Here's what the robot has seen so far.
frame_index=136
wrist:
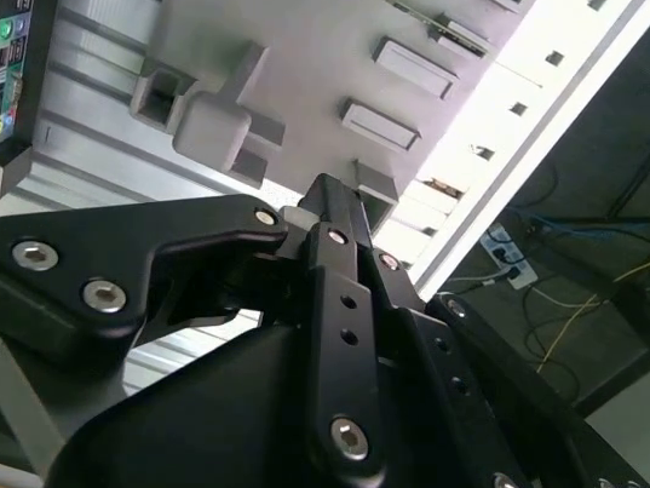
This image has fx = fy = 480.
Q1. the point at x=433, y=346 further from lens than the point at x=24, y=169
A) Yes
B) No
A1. B

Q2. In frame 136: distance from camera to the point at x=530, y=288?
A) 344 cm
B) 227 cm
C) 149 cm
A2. C

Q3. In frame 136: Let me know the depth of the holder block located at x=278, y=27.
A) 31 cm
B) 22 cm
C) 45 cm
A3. A

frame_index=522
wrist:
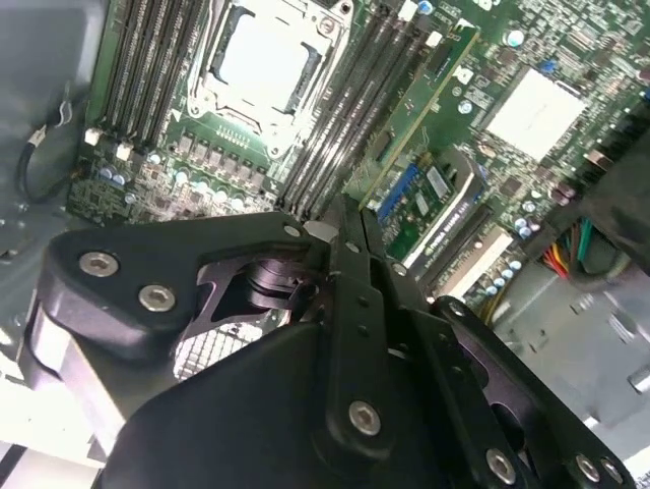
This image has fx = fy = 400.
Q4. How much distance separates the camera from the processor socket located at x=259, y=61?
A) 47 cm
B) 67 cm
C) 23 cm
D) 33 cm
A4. C

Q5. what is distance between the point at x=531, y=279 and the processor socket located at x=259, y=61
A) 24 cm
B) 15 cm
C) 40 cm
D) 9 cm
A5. A

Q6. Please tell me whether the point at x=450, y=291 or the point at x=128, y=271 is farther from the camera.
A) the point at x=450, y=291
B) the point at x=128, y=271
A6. A

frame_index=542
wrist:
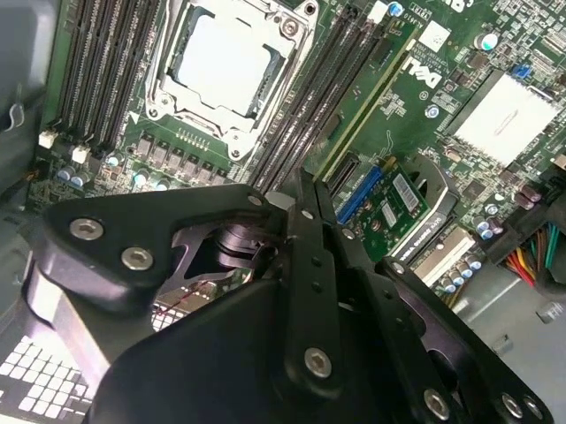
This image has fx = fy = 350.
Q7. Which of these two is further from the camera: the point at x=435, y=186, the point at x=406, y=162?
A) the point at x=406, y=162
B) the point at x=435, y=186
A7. A

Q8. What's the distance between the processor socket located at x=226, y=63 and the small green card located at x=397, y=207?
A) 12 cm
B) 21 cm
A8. A

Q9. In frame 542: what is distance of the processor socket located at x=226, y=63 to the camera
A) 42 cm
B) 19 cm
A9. B

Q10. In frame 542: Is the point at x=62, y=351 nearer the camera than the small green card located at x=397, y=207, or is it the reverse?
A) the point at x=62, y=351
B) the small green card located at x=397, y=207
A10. A

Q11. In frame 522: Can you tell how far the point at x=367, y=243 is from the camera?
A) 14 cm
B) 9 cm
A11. A

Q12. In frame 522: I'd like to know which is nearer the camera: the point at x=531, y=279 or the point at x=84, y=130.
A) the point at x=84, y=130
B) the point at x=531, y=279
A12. A

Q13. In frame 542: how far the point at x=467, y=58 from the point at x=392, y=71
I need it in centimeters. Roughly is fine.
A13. 4 cm

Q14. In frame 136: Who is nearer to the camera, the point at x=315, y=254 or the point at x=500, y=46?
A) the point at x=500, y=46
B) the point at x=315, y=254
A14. B

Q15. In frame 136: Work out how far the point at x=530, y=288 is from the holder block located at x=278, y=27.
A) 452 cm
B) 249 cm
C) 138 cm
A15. C

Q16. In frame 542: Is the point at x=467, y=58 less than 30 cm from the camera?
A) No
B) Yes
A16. B

